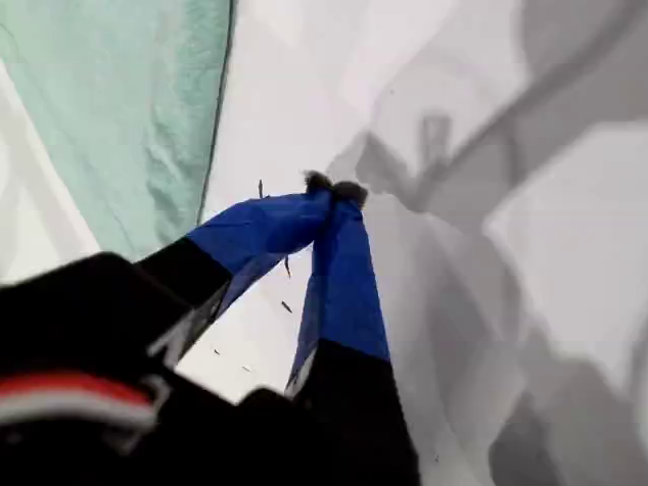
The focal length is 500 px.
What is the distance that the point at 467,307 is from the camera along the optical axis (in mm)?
166

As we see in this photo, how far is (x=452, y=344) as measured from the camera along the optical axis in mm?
172

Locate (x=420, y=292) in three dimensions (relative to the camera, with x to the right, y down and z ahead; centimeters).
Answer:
(3.4, 1.7, 17.5)

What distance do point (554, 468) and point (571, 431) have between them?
1.5 centimetres

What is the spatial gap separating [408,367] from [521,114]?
96 mm

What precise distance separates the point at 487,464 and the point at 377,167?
109mm

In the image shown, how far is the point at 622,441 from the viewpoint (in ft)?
0.477

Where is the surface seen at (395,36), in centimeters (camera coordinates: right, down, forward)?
(2.3, -6.6, 16.1)

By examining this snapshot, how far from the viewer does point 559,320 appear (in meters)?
0.149

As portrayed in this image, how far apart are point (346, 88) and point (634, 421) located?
13.5cm

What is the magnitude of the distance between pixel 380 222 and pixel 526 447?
8.8 centimetres

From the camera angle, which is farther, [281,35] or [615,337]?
[281,35]

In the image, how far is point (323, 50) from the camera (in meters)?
0.178

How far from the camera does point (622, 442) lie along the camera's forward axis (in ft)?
0.477

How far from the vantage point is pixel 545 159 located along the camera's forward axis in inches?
5.59

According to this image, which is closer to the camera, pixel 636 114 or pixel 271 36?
pixel 636 114

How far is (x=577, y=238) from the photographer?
0.464 feet

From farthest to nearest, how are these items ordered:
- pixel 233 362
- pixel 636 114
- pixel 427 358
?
pixel 233 362 → pixel 427 358 → pixel 636 114

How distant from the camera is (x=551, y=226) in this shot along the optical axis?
145mm

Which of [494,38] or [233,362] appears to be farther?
[233,362]

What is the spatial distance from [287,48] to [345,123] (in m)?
0.038

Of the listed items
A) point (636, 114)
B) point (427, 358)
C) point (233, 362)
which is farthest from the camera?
point (233, 362)

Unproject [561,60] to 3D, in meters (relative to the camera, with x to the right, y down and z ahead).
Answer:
(0.063, -0.048, 0.135)
